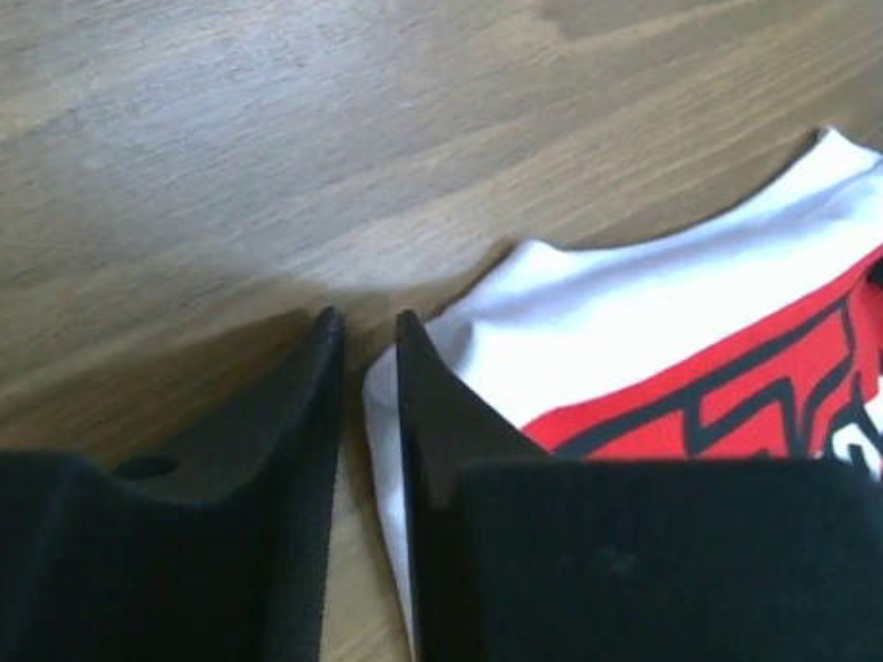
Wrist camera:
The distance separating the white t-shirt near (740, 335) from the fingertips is 11.1 cm.
